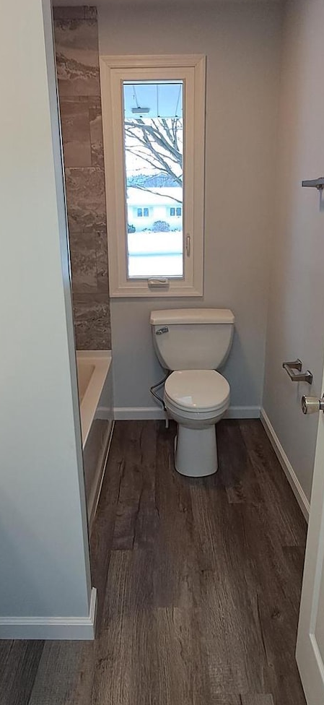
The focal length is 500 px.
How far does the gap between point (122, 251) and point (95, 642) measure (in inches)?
76.0

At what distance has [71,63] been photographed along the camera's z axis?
255cm

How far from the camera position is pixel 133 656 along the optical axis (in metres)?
1.59

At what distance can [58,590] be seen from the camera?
1.60m

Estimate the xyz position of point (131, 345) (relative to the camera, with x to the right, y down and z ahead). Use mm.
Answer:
(-184, -43, 3012)

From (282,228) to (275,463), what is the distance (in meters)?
1.24

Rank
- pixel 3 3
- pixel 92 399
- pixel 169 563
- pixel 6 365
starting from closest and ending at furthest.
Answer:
1. pixel 3 3
2. pixel 6 365
3. pixel 169 563
4. pixel 92 399

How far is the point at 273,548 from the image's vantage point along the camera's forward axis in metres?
2.04

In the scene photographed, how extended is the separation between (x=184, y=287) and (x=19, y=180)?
175cm

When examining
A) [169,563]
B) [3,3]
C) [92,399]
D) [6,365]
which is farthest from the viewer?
[92,399]

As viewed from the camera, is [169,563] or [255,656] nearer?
[255,656]

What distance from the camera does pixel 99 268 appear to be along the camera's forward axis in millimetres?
2864

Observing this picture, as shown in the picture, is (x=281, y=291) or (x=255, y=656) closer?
(x=255, y=656)

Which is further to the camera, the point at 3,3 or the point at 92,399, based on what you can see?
the point at 92,399

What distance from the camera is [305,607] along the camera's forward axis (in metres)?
1.42

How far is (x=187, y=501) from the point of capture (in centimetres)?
236

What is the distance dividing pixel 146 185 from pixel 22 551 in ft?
6.51

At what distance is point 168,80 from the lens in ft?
8.47

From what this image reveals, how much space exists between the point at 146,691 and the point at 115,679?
0.34 feet

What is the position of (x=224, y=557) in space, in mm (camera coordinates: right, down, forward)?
(247, 816, 2002)

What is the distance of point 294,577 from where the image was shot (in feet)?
6.20

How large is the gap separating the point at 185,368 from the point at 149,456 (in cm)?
53

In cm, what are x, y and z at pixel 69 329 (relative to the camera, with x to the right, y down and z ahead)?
(-25, -7, 137)
